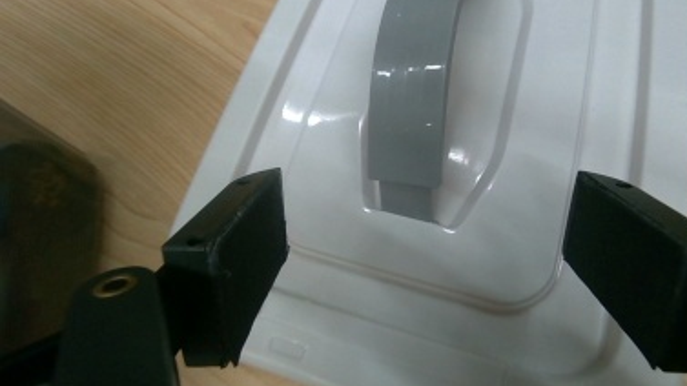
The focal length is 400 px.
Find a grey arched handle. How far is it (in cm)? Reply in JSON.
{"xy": [416, 31], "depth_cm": 11.8}
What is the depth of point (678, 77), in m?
0.141
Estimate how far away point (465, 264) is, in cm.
12.8
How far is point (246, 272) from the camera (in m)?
0.077
